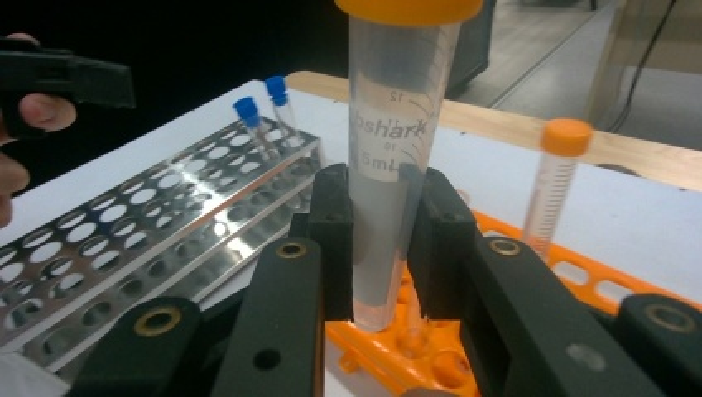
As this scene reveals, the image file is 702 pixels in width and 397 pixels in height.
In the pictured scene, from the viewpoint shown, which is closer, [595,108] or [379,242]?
[379,242]

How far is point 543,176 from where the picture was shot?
0.18 meters

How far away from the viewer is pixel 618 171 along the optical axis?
360mm

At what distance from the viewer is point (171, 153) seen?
18.60 inches

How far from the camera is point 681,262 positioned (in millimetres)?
252

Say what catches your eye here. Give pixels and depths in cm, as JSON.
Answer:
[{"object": "tube", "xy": [398, 166], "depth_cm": 7.2}]

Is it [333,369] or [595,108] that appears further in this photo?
[595,108]

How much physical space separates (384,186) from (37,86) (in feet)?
0.75

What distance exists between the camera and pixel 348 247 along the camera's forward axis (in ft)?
0.26

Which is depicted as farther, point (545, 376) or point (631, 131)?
point (631, 131)

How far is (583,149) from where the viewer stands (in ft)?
0.55

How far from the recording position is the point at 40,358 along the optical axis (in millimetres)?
214

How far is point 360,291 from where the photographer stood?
10.1cm

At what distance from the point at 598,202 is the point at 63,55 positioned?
0.40 meters

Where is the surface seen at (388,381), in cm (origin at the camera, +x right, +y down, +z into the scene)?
(2.1, 10.1, 19.7)

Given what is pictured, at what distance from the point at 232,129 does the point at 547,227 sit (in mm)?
278

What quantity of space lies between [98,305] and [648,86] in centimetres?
222.2

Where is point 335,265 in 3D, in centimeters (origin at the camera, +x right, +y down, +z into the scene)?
(-0.3, 1.5, 8.0)
